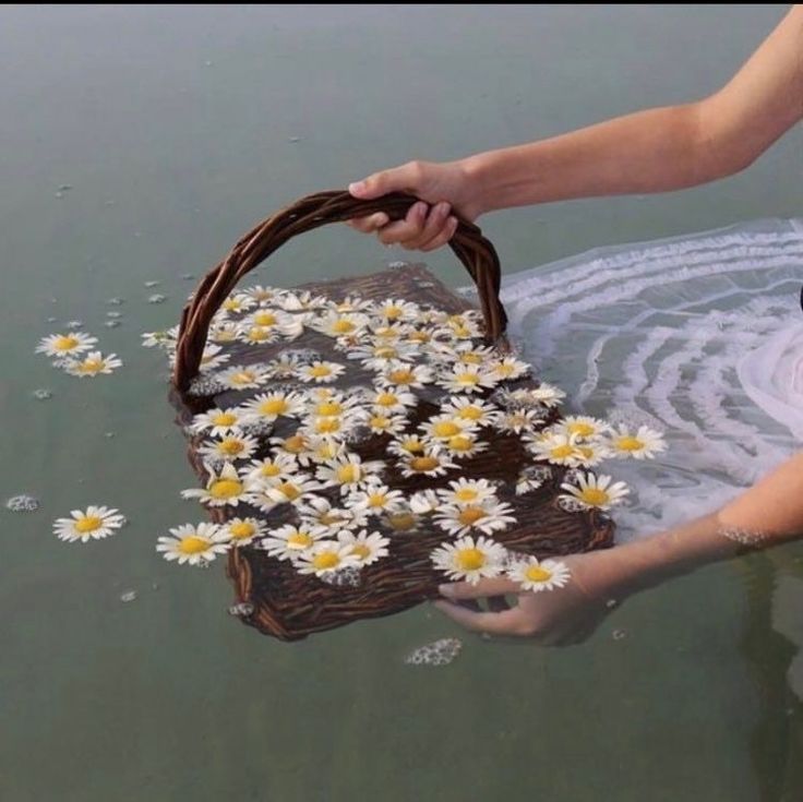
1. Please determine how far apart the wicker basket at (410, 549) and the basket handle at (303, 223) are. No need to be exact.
0.3 m
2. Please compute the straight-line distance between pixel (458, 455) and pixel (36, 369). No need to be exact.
0.4 m
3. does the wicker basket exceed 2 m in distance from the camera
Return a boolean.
false
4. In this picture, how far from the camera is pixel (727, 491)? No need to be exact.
1.8 m
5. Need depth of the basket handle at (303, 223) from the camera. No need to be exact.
1.9 m
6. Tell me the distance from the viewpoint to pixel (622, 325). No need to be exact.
2.1 m
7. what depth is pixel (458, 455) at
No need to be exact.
1.9 m
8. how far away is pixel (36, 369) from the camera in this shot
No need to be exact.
2.0 m
